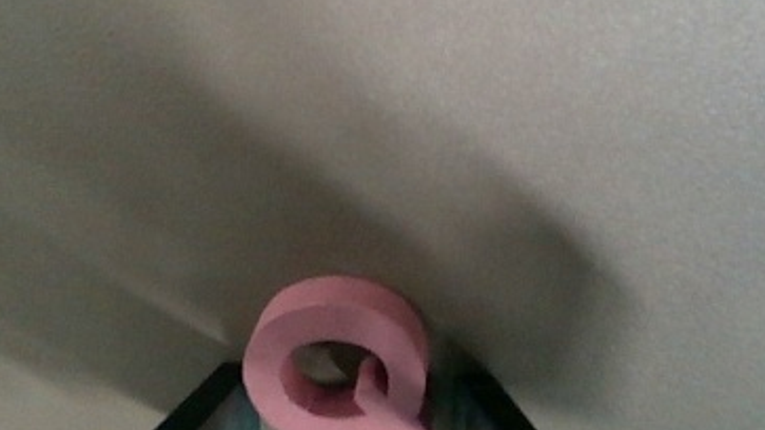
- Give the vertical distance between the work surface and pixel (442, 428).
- 0.0 cm
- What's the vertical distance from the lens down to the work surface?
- 11.9 cm
